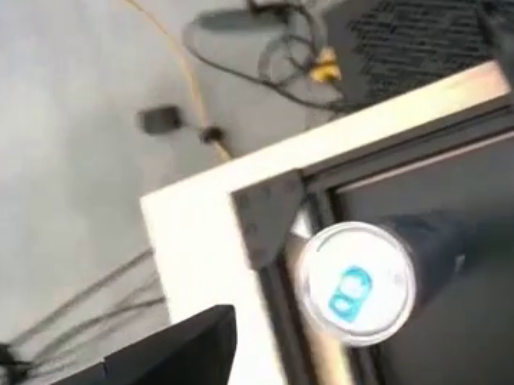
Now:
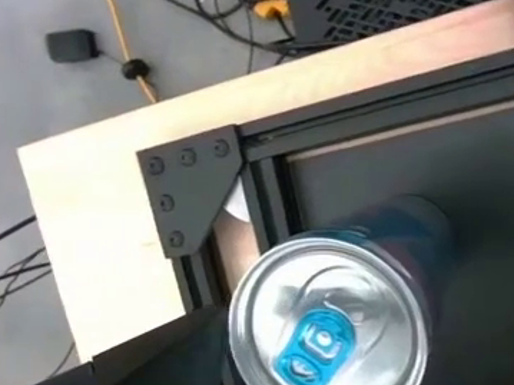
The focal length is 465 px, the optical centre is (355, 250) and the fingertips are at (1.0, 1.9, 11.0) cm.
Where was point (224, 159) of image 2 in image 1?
[290, 194]
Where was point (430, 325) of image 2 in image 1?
[421, 283]
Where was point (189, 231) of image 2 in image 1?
[267, 248]
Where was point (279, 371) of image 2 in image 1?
[330, 309]
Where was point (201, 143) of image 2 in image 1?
[274, 183]
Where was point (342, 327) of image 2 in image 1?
[364, 279]
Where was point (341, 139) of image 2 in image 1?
[375, 173]
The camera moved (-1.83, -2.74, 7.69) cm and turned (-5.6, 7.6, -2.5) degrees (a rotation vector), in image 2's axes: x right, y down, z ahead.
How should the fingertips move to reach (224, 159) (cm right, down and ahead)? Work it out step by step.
Same point in image 1: (290, 194)
Lens distortion: small
Corrected for the turn = (290, 194) rotated by (5.6, -7.6, 2.5) degrees = (227, 141)
Parallax in y = 141 - 159 = -18 px
Pixels from centre = 141 - 250 = -109 px
Depth = (focal length * move down - pixels from centre * move ahead) / parallax = (465 * (-2.74) - (-109) * 7.69) / (-18) = (-1274.1 - (-838.21)) / (-18) = -435.89 / (-18) = 24.2 cm
Right of the camera = (x - centre x) * depth / focal length = (224 - 355) * 24.2 / 465 = -6.8 cm
Down from the camera = (y - centre y) * depth / focal length = (159 - 250) * 24.2 / 465 = -4.7 cm
Offset = (right, down, depth) - fingertips = (-6.8, -4.7, 24.2) - (1.0, 1.9, 11.0) = (-7.8, -6.6, 13.2) cm
Between the fingers? no
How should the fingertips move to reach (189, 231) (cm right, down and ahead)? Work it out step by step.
Same point in image 1: (267, 248)
Lens distortion: small
Corrected for the turn = (267, 248) rotated by (5.6, -7.6, 2.5) degrees = (202, 196)
Parallax in y = 196 - 231 = -35 px
Pixels from centre = 196 - 250 = -54 px
Depth = (focal length * move down - pixels from centre * move ahead) / parallax = (465 * (-2.74) - (-54) * 7.69) / (-35) = (-1274.1 - (-415.26)) / (-35) = -858.84 / (-35) = 24.5 cm
Right of the camera = (x - centre x) * depth / focal length = (189 - 355) * 24.5 / 465 = -8.7 cm
Down from the camera = (y - centre y) * depth / focal length = (231 - 250) * 24.5 / 465 = -1.0 cm
Offset = (right, down, depth) - fingertips = (-8.7, -1.0, 24.5) - (1.0, 1.9, 11.0) = (-9.7, -2.9, 13.5) cm
Between the fingers? no
